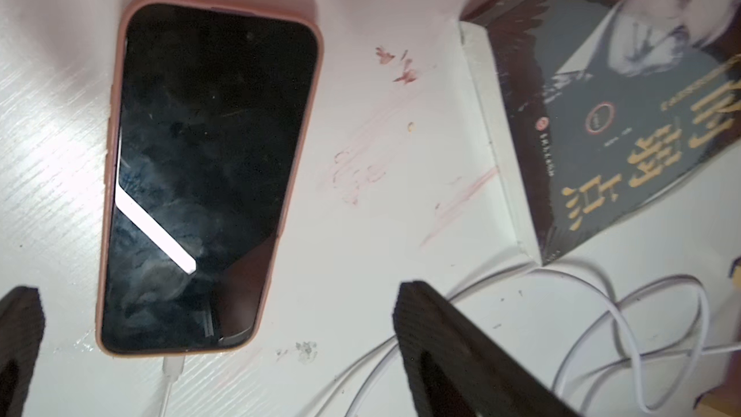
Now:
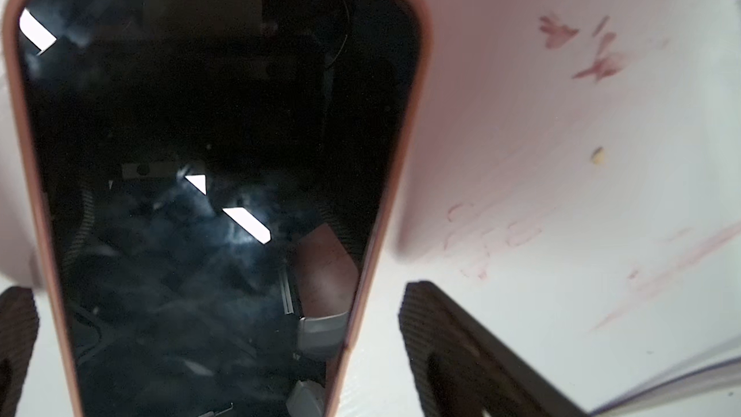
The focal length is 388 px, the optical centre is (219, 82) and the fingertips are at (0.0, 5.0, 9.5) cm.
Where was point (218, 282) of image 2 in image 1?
[208, 185]
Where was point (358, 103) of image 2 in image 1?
[287, 83]
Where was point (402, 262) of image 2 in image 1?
[310, 188]
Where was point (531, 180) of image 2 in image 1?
[378, 140]
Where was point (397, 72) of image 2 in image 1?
[307, 67]
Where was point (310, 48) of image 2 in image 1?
[266, 45]
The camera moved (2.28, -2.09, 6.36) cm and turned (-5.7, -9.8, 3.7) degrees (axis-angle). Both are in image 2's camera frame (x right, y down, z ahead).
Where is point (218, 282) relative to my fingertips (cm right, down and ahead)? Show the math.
In image 1: (208, 185)
Lens distortion: small
Corrected for the turn = (208, 185) rotated by (5.7, 9.8, -3.7) degrees = (280, 144)
Disparity in y = 144 − 282 = -138 px
Pixels from centre = 144 − 82 = 62 px
Depth = (focal length × move down − pixels from centre × move ahead) ÷ disparity = (388 × (-2.09) − 62 × 6.36) ÷ (-138) = (-810.92 − 394.32) ÷ (-138) = -1205.24 ÷ (-138) = 8.7 cm
Right of the camera ≈ 0.0 cm
Down from the camera ≈ 4.2 cm
Offset = (right, down, depth) − fingertips = (0.0, 4.2, 8.7) − (0.0, 5.0, 9.5) = (0.0, -0.8, -0.8) cm
Between the fingers? maybe
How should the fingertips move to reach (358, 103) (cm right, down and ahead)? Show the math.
In image 1: (287, 83)
Lens distortion: small
Corrected for the turn = (287, 83) rotated by (5.7, 9.8, -3.7) degrees = (357, 36)
Disparity in y = 36 − 103 = -67 px
Pixels from centre = 36 − 82 = -46 px
Depth = (focal length × move down − pixels from centre × move ahead) ÷ disparity = (388 × (-2.09) − (-46) × 6.36) ÷ (-67) = (-810.92 − (-292.56)) ÷ (-67) = -518.36 ÷ (-67) = 7.7 cm
Right of the camera = (x − centre x) × depth ÷ focal length = (358 − 219) × 7.7 ÷ 388 = 2.8 cm
Down from the camera = (y − centre y) × depth ÷ focal length = (103 − 82) × 7.7 ÷ 388 = 0.4 cm
Offset = (right, down, depth) − fingertips = (2.8, 0.4, 7.7) − (0.0, 5.0, 9.5) = (2.8, -4.6, -1.8) cm
Between the fingers? no
